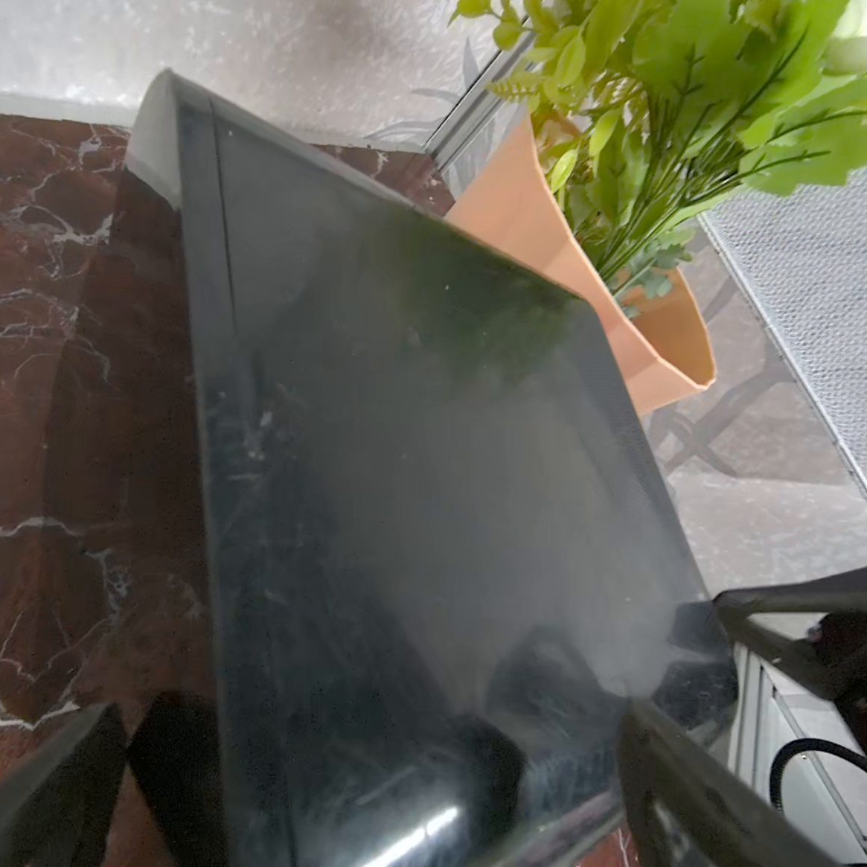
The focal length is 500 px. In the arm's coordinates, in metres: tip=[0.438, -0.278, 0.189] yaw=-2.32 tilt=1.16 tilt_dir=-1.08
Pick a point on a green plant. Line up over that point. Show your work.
Green plant: at (690, 100)
Spot straight below the gripper: (367, 727)
Gap right in the picture: about 0.125 m
Gap up in the picture: about 0.242 m
Picture right, in the arm's axes = (cos(yaw), sin(yaw)) = (cos(-2.32), sin(-2.32)) = (-0.681, -0.732)
Picture up, in the arm's axes = (-sin(yaw), cos(yaw)) = (0.732, -0.681)
Move = gap right * picture right + gap up * picture up = 0.125 * (-0.681, -0.732) + 0.242 * (0.732, -0.681) = (0.092, -0.256) m
New position = tip + move = (0.438, -0.278) + (0.092, -0.256) = (0.530, -0.534) m
Distance to move = sqrt(0.092^2 + (-0.256)^2) = 0.272 m
Lined up already (within 0.02 m)? 0.272 >= 0.02, so no
